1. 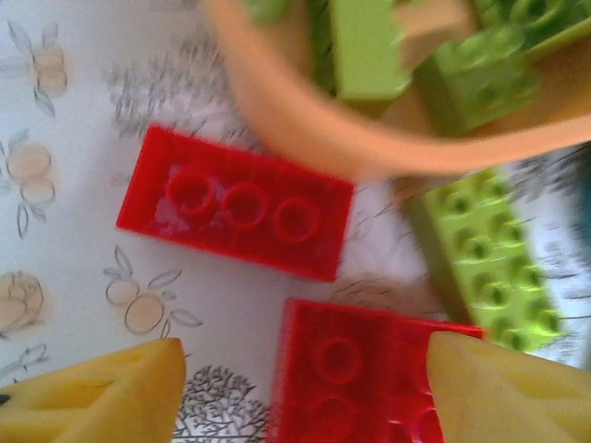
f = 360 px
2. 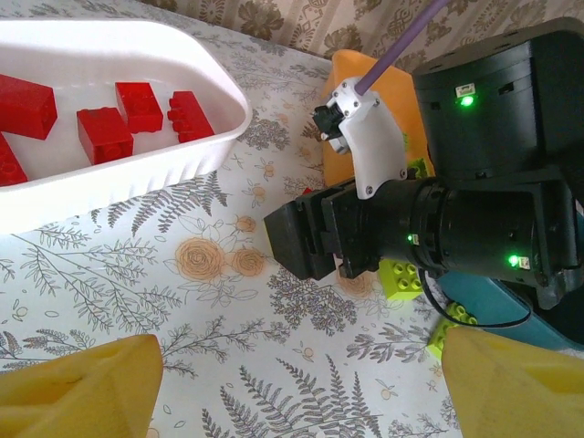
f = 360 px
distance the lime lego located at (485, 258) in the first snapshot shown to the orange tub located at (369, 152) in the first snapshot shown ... 3.0 inches
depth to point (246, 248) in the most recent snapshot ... 12.5 inches
